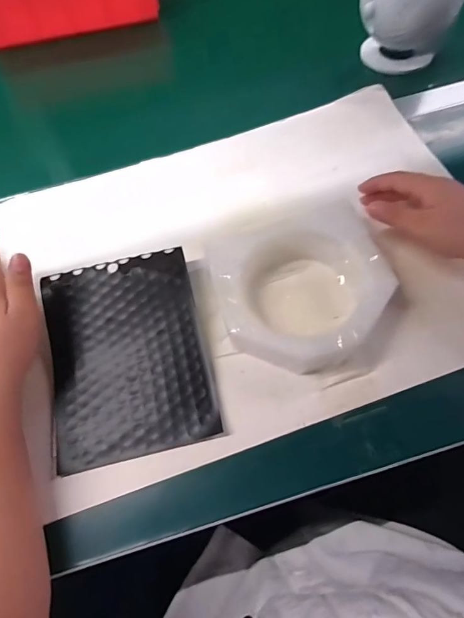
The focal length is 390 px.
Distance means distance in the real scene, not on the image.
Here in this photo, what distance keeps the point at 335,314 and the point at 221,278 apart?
10.9 centimetres

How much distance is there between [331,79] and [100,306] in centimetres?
55.7

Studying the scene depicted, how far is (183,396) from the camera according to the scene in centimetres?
32.9

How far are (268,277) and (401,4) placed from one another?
0.357 m

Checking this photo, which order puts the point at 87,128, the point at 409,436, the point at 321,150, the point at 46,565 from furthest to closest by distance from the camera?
the point at 87,128
the point at 321,150
the point at 409,436
the point at 46,565

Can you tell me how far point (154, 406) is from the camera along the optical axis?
32.7 cm

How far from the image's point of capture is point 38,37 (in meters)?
0.618

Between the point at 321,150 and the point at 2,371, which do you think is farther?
the point at 321,150

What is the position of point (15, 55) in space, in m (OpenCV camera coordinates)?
(-0.374, -0.438, 0.675)

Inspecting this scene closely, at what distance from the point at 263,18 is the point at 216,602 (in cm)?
82.7

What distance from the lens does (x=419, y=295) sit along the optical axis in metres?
0.364

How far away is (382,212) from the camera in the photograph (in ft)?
1.173

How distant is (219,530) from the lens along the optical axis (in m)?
0.399

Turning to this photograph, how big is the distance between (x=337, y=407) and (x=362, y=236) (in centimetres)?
15.2

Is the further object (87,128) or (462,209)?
(87,128)

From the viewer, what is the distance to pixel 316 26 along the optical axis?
63.8 cm

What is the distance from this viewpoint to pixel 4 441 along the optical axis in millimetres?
284

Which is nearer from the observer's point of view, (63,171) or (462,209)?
(462,209)

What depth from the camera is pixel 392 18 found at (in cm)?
46.2

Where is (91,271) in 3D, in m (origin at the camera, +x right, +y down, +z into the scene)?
(-0.130, -0.034, 0.363)

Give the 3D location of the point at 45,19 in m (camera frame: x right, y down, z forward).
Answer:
(-0.287, -0.445, 0.600)

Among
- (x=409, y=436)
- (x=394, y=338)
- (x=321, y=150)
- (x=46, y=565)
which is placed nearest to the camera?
(x=46, y=565)

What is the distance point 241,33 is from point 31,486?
756mm
